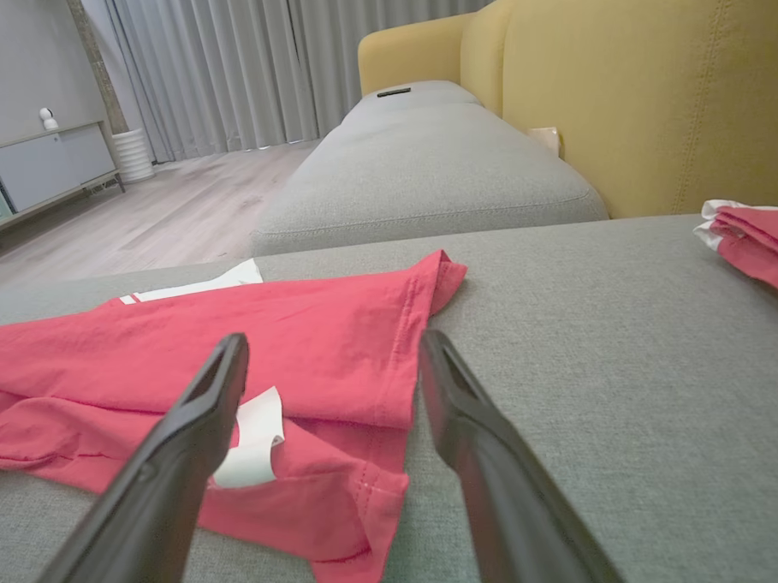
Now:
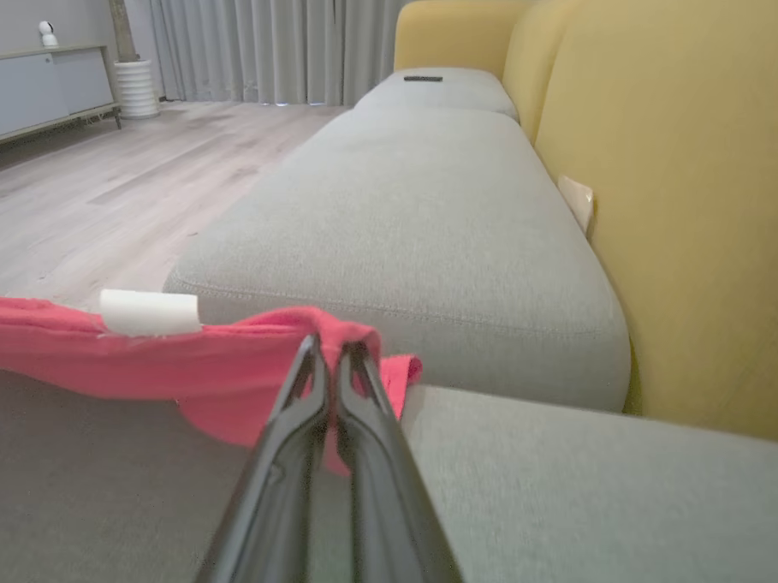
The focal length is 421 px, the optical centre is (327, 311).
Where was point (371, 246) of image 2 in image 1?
[402, 182]
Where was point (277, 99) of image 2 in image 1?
[259, 144]
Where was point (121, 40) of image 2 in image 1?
[112, 115]
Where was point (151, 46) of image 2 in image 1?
[137, 117]
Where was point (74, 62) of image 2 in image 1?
[78, 138]
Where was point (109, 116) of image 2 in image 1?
[111, 183]
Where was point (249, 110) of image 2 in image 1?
[236, 157]
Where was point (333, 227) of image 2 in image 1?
[369, 178]
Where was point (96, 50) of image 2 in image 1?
[94, 125]
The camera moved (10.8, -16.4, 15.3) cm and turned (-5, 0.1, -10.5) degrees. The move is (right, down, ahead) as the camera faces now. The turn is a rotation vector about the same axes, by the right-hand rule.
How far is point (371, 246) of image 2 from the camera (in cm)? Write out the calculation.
Same point in image 1: (402, 182)
Lens distortion: small
Without the rotation = (402, 182) rotated by (5, -0.1, 10.5) degrees = (430, 157)
Shift in y = 157 − 246 = -89 px
Pixels from centre = 157 − 311 = -154 px
Depth = (focal length × move down − pixels from centre × move ahead) / shift = (421 × (-16.4) − (-154) × 15.3) / (-89) = (-6904.4 − (-2356.2)) / (-89) = -4548.2 / (-89) = 51.1 cm
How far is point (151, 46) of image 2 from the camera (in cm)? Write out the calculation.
Same point in image 1: (137, 117)
Lens distortion: small
Without the rotation = (137, 117) rotated by (5, -0.1, 10.5) degrees = (171, 37)
Shift in x = 171 − 151 = 20 px
Pixels from centre = 171 − 327 = -156 px
Depth = (focal length × move right − pixels from centre × move ahead) / shift = (421 × 10.8 − (-156) × 15.3) / 20 = (4546.8 − (-2386.8)) / 20 = 6933.6 / 20 = 346.7 cm
